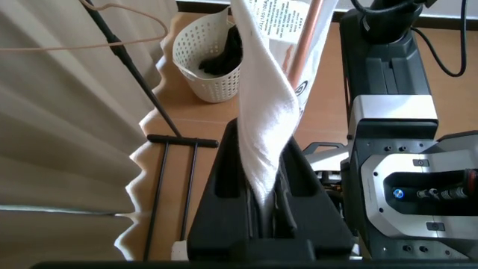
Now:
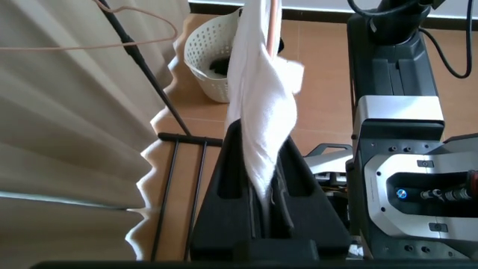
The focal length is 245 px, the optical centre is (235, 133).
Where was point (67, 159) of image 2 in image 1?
[51, 165]
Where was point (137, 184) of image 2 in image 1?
[126, 188]
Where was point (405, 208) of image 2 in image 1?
[402, 208]
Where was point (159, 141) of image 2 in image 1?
[148, 143]
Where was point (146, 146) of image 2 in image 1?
[134, 149]
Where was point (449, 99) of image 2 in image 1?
[434, 96]
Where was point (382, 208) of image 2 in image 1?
[380, 209]
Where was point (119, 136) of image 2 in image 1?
[107, 139]
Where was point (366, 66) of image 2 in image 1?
[360, 65]
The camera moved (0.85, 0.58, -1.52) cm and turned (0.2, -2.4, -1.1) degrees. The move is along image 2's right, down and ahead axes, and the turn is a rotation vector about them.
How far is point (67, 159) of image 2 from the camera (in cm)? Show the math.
In image 1: (51, 165)
Lens distortion: small
Without the rotation = (51, 165) rotated by (-0.2, 2.4, 1.1) degrees = (66, 162)
Shift in y = 162 − 159 = 3 px, too small to triangulate
Estimated depth ≈ 79.2 cm
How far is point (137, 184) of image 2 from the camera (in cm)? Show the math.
In image 1: (126, 188)
Lens distortion: small
Without the rotation = (126, 188) rotated by (-0.2, 2.4, 1.1) degrees = (137, 186)
Shift in y = 186 − 184 = 2 px, too small to triangulate
Estimated depth ≈ 133.1 cm
